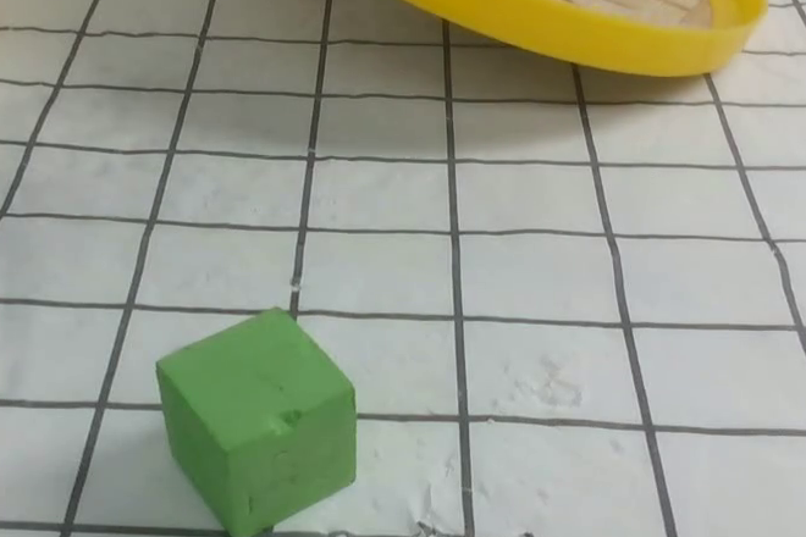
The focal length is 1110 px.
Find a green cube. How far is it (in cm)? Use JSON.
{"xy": [259, 425], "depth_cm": 23.9}
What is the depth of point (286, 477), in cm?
25.2
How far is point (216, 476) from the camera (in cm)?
24.8
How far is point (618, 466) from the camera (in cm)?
27.4
